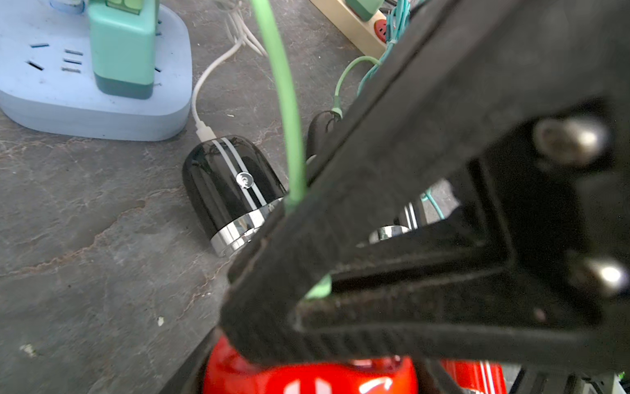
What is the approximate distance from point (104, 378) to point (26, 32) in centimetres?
16.9

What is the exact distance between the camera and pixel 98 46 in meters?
0.124

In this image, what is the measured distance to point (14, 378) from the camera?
115 millimetres

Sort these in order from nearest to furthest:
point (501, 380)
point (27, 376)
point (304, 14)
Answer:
point (27, 376) < point (501, 380) < point (304, 14)

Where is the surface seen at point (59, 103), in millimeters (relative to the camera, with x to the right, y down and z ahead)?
(-130, -44, 135)

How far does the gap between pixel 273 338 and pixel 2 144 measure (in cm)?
18.6

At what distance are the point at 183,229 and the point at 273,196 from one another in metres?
0.058

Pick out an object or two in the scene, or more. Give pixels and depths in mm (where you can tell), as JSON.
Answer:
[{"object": "green cable", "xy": [283, 72]}, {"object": "pale-blue plastic socket block", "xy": [28, 102], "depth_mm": 131}, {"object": "blue power strip", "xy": [48, 76], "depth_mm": 137}, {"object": "black shaver", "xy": [232, 187], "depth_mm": 162}, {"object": "tabletop", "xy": [48, 251], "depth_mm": 135}]

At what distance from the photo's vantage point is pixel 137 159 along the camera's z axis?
17.2 cm

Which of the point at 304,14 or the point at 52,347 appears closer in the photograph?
the point at 52,347

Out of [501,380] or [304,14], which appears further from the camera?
[304,14]

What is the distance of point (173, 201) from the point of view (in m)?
0.173

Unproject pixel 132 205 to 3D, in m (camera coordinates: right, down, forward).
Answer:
(-0.108, 0.004, 0.161)

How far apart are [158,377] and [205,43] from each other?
234 mm

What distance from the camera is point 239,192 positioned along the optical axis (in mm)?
162

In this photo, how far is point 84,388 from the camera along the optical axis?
4.89 inches

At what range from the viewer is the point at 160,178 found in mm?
174

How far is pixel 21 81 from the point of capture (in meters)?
0.130
